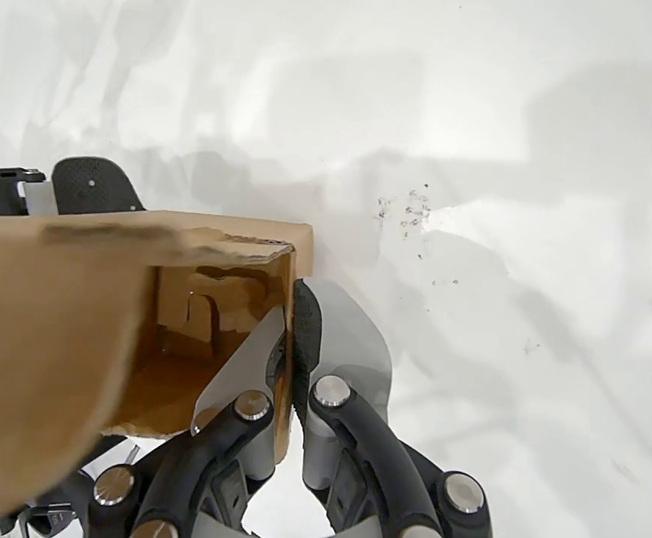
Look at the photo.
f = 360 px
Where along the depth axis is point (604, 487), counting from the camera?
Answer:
15.3 cm
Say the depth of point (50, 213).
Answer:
15.9 cm
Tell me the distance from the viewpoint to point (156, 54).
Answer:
21.5 cm
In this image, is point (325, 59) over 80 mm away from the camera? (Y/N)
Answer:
Y
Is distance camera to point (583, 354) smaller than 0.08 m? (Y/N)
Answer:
N
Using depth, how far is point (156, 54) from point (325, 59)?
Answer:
11.5 cm
